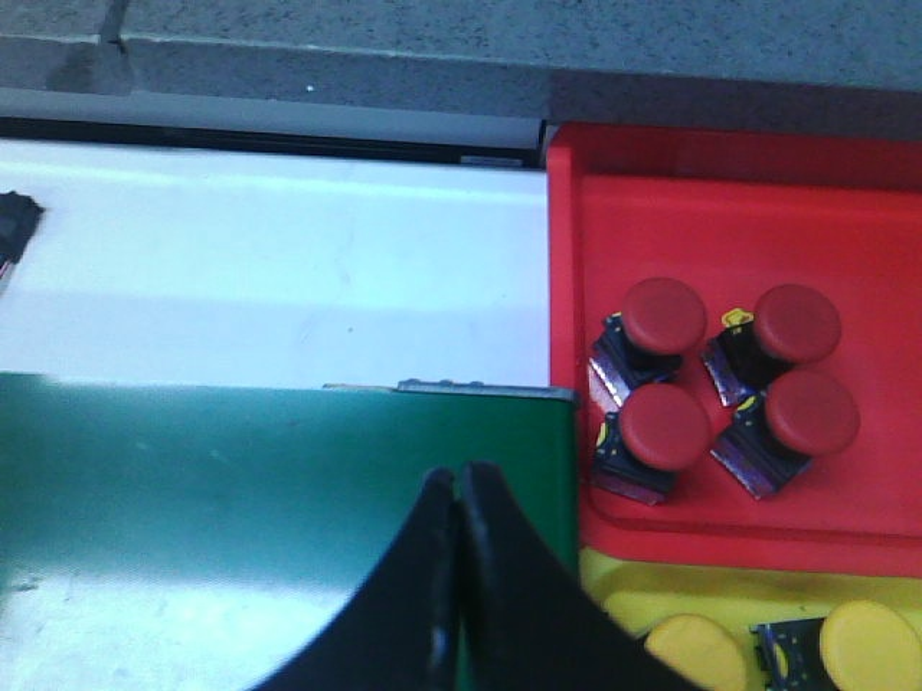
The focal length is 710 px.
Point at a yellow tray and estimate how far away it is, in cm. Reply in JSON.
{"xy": [641, 593], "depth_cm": 33.3}
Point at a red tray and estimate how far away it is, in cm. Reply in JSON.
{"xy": [738, 215], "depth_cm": 42.7}
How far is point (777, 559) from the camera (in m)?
0.31
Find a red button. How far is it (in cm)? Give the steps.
Pixel: (664, 317)
Edges: (623, 316), (705, 316)
Span in pixels = 705 − 623 = 82 px
Real span ≈ 3.6 cm
Depth = focal length × real span / span in pixels = 710 × 3.6 / 82 = 31.2 cm
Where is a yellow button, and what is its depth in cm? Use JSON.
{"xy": [869, 647], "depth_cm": 26.0}
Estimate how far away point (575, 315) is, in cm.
37.0
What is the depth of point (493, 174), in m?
0.44
